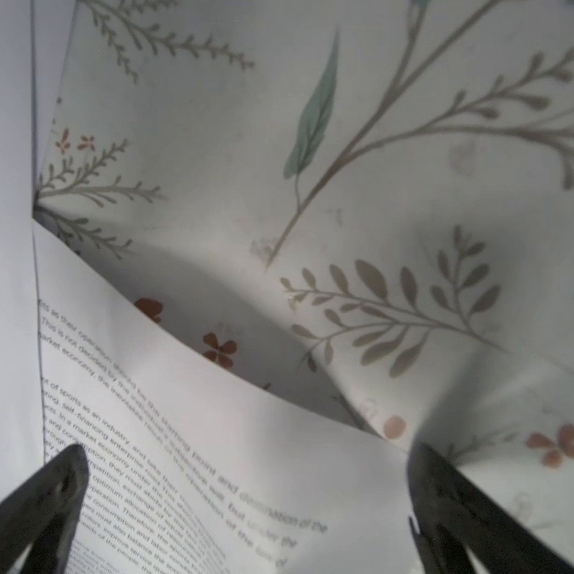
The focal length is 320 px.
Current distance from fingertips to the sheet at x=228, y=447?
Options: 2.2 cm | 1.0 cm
2.2 cm
